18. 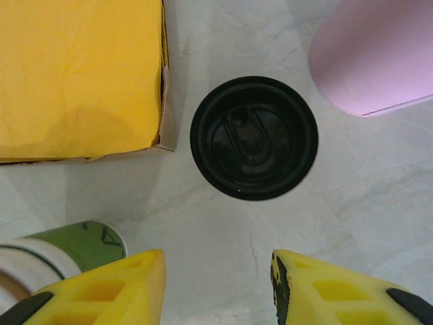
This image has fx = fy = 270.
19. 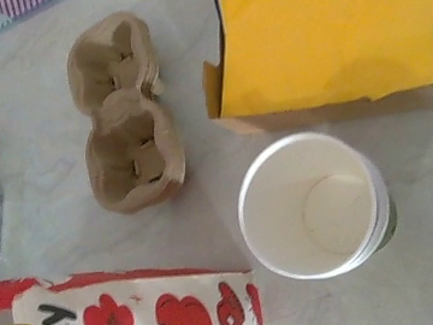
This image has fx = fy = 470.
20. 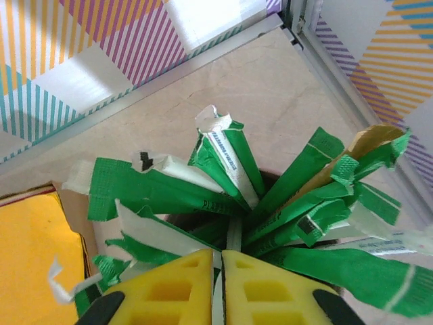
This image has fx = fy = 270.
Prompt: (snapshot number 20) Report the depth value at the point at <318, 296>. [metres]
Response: The picture puts the point at <318, 296> at a depth of 0.061 m.

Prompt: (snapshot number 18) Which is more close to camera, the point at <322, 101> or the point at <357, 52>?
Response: Depth-wise, of the point at <322, 101> and the point at <357, 52>, the nearer is the point at <357, 52>.

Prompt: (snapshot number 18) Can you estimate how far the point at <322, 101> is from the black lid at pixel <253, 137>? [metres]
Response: The Euclidean distance from the black lid at pixel <253, 137> to the point at <322, 101> measures 0.087 m.

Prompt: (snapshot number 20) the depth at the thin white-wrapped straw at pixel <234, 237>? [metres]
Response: Seen from the camera, the thin white-wrapped straw at pixel <234, 237> lies at a depth of 0.147 m.

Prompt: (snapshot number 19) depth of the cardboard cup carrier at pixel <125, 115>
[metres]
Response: The z-distance from the camera to the cardboard cup carrier at pixel <125, 115> is 0.487 m.

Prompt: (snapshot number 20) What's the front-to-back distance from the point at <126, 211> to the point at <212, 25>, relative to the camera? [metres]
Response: The difference in camera distance, the point at <212, 25> minus the point at <126, 211>, is 0.255 m.

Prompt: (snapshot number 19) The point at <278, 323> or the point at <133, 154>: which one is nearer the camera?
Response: Of the point at <278, 323> and the point at <133, 154>, the one in front from the camera's view is the point at <278, 323>.

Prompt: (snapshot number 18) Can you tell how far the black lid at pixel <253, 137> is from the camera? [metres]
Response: Looking through the camera, the black lid at pixel <253, 137> is about 0.208 m away.

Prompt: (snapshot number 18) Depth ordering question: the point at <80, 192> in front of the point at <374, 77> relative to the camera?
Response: no

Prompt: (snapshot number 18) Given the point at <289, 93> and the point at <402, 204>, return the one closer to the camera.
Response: For the point at <289, 93> versus the point at <402, 204>, closer to the camera is the point at <289, 93>.

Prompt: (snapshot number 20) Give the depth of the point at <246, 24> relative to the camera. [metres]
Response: The point at <246, 24> has a depth from the camera of 0.374 m.

